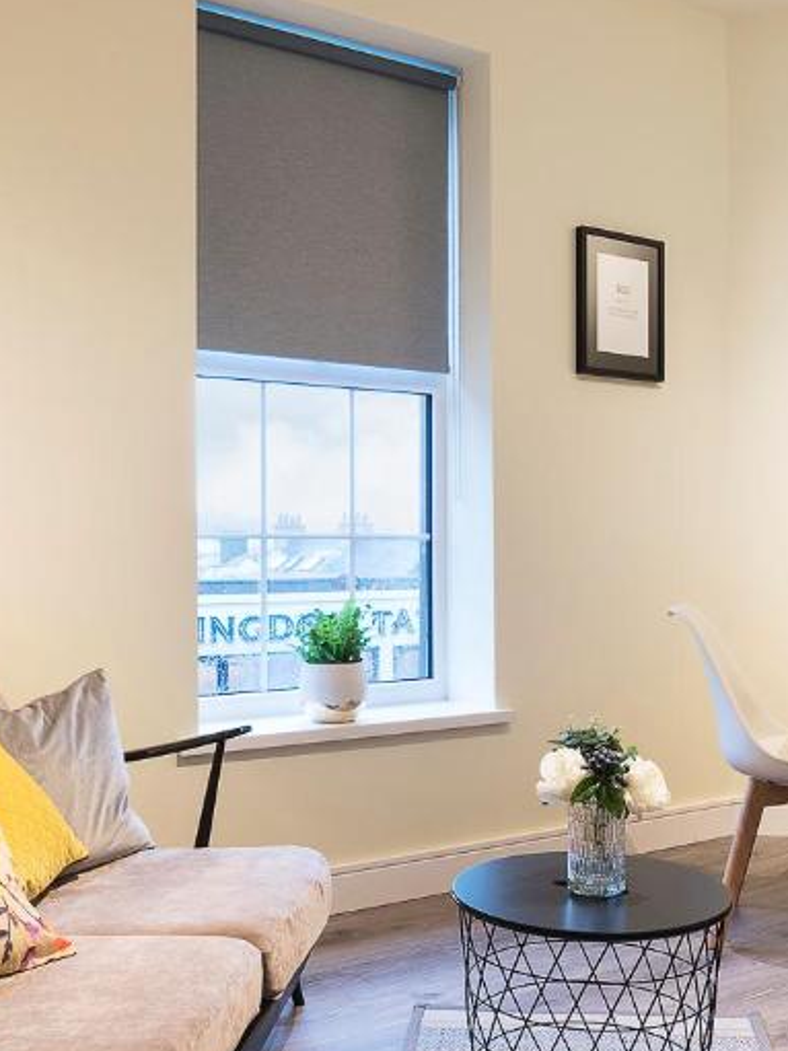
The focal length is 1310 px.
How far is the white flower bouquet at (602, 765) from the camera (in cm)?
227.1
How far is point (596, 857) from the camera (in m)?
2.227
